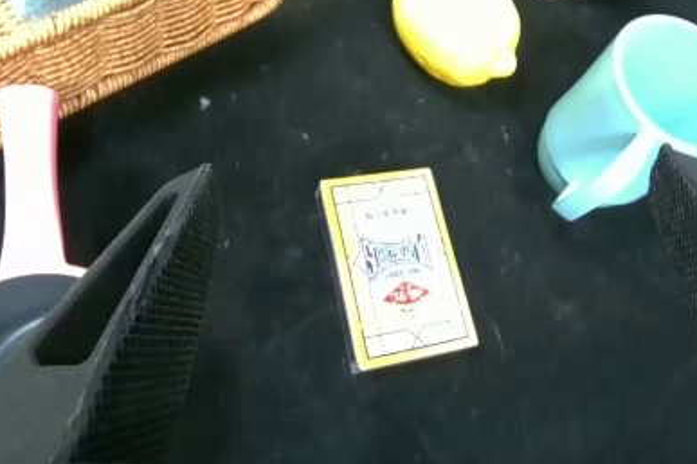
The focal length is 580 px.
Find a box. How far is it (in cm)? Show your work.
Position in the image: (397, 267)
Endpoints: (381, 174), (416, 359)
Size in pixels = sqrt((416 - 381)^2 + (359 - 174)^2) = 188 px
True size: about 9.6 cm
Distance from the camera = focal length * true size / size in pixels = 580 * 9.6 / 188 = 29.6 cm
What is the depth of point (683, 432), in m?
0.308
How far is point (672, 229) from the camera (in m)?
0.114
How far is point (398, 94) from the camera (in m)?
0.354
